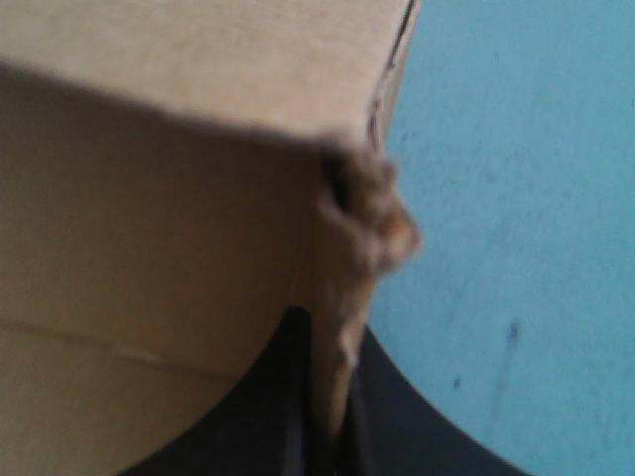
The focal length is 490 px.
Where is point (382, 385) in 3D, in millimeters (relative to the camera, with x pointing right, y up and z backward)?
(11, -29, -84)

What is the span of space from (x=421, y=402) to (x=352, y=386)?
12mm

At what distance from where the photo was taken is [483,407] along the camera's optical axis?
0.231 m

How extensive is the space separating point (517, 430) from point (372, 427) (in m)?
0.192

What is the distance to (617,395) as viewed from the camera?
233 millimetres

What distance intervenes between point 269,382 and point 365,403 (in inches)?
0.67

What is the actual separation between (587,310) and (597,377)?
1.22 inches

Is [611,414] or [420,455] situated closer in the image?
[420,455]

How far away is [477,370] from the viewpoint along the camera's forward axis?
23.4cm

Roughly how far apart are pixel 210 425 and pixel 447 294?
0.187m

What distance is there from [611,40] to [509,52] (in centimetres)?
5.7

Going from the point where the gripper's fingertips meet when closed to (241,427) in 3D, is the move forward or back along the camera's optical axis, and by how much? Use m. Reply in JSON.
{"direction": "back", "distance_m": 0.052}

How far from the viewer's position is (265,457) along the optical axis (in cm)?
6.2

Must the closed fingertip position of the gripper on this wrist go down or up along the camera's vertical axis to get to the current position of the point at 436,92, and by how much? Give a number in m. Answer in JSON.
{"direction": "up", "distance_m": 0.097}

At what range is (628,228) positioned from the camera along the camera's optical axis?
24.9cm

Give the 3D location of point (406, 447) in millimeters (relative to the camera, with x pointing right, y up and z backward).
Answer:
(12, -31, -66)

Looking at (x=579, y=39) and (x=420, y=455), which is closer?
(x=420, y=455)

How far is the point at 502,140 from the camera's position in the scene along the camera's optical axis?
0.255 meters

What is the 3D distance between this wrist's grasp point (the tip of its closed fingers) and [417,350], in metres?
0.127

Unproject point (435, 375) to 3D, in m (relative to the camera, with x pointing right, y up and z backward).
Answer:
(0.056, -0.076, -0.233)

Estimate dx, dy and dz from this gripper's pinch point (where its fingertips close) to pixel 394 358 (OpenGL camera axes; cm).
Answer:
(3.6, -3.6, -11.2)

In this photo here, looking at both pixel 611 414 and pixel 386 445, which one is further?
pixel 611 414

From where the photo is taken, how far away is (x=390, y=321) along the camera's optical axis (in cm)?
23.7

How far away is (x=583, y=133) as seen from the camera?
25.7cm

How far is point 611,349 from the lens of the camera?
237 mm
